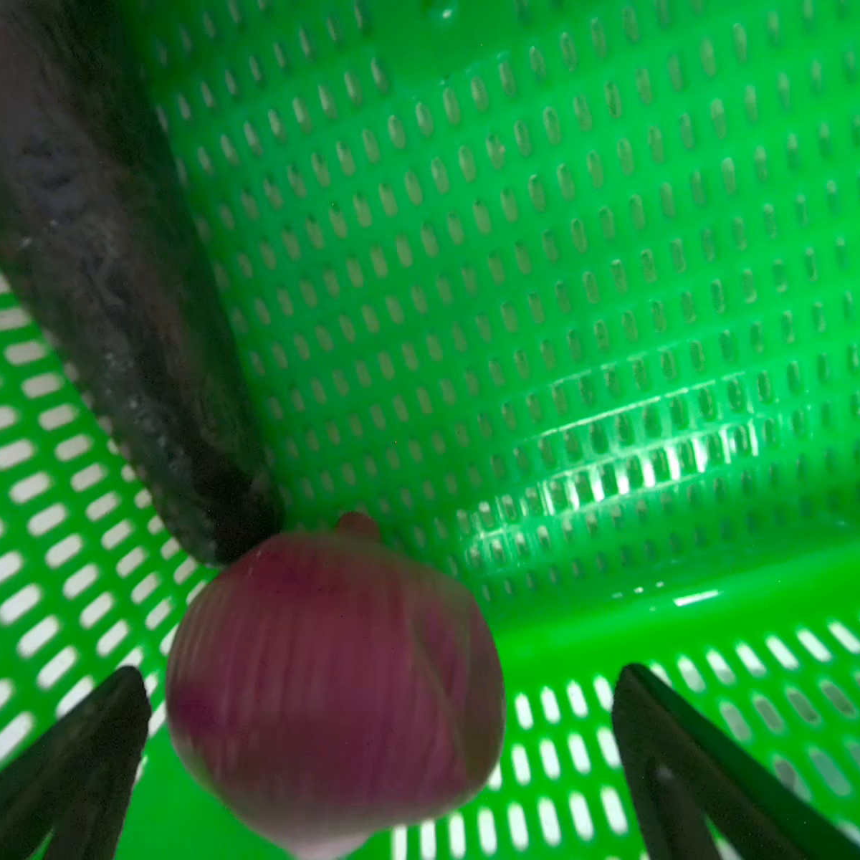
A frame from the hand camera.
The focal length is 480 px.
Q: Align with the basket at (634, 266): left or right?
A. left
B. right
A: B. right
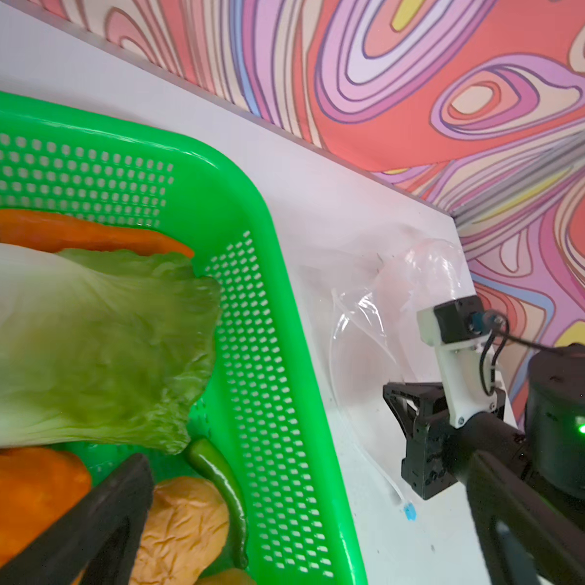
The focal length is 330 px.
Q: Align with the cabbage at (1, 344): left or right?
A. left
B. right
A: A. left
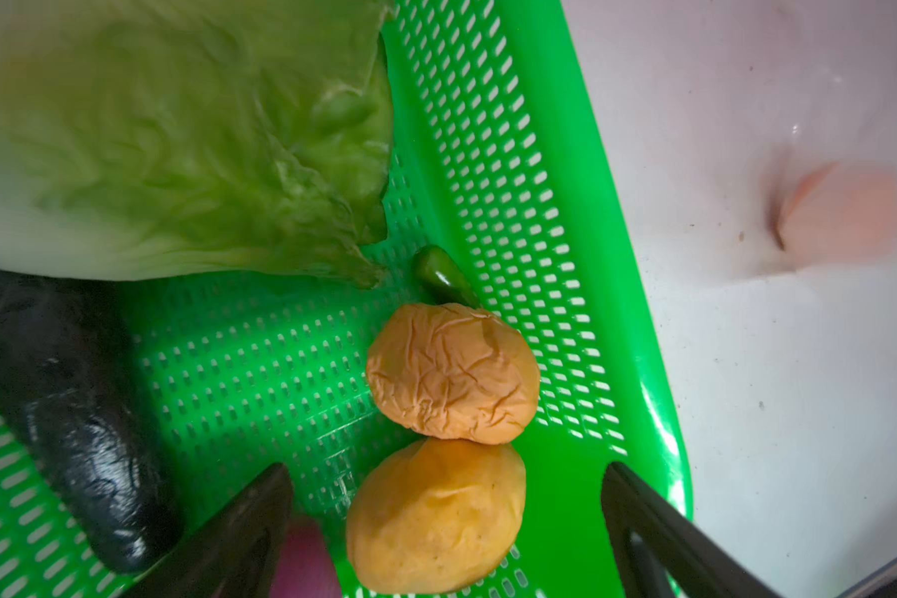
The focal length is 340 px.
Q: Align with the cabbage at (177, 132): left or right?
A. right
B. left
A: B. left
